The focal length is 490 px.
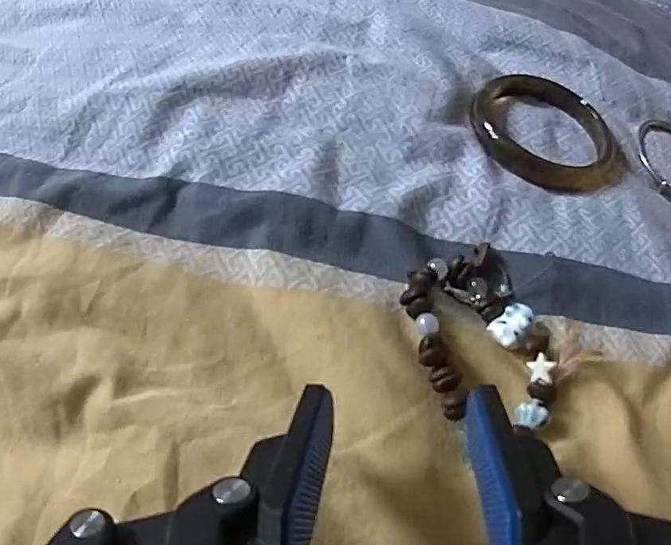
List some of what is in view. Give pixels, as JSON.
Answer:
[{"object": "beaded bracelet", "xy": [482, 333]}]

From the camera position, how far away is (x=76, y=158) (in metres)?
0.193

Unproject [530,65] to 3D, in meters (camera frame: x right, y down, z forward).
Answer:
(0.107, -0.118, 0.244)

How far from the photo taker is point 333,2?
0.840 ft

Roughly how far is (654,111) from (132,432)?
12.39 inches

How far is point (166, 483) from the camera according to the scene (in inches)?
5.15

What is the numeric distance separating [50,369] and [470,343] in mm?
146

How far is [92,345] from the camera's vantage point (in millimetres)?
153

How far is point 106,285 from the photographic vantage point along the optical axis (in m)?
0.165

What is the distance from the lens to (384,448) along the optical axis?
0.470 feet

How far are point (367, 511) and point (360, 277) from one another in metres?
0.079

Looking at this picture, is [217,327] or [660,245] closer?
[217,327]

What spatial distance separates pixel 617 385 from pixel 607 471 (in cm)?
3.4

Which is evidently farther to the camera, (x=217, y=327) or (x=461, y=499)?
(x=217, y=327)

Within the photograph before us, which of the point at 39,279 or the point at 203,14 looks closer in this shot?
the point at 39,279

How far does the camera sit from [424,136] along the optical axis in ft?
0.674

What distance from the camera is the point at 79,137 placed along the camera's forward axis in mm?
198

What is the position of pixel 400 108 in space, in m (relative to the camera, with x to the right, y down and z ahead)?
(0.028, -0.075, 0.213)
